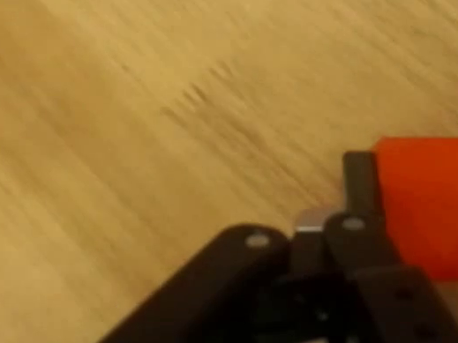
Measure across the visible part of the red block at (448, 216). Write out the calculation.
True size ≈ 3.2 cm
Edge pixels: (448, 138), (448, 281)
Size in the image = 281 − 138 = 143 px
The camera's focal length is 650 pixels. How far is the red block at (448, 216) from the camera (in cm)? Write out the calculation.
Depth = focal length × true size ÷ size in the image = 650 × 3.2 ÷ 143 = 14.5 cm
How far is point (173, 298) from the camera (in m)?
0.103
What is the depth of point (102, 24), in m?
0.181
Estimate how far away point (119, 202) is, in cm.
17.9
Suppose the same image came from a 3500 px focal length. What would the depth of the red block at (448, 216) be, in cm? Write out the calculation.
Depth = focal length × true size ÷ size in the image = 3500 × 3.2 ÷ 143 = 78.3 cm
